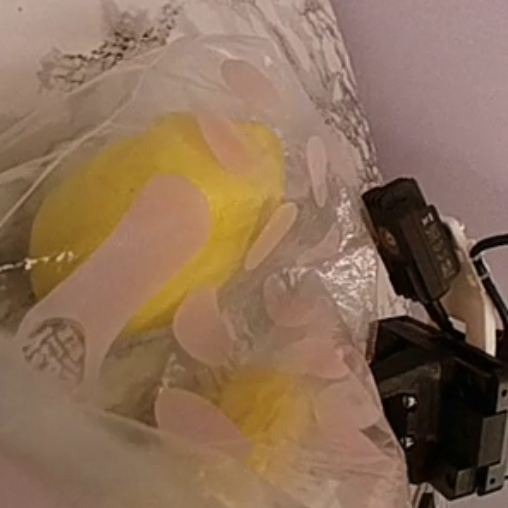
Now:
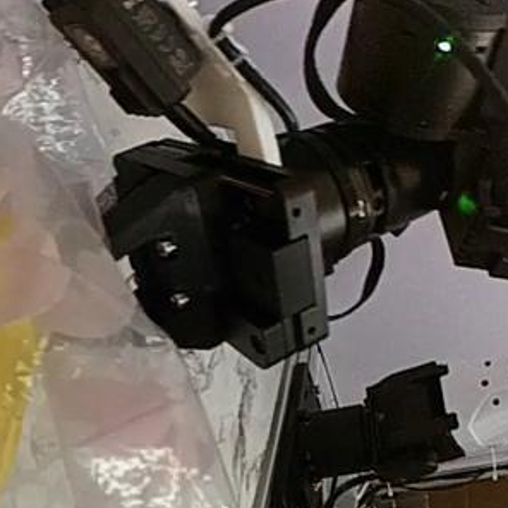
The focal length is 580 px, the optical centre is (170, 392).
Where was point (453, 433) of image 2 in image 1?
out of view
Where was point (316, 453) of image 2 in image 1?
out of view
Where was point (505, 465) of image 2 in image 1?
out of view
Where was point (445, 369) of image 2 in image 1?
out of view
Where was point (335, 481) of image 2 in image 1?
out of view
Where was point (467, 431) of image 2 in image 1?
out of view
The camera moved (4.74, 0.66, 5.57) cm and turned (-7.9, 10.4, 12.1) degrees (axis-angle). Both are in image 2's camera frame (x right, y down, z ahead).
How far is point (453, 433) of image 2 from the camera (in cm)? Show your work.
Same point in image 1: out of view, so can't triangulate
Estimated depth ≈ 42.8 cm
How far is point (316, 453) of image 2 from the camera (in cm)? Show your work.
Same point in image 1: out of view, so can't triangulate
Estimated depth ≈ 49.9 cm
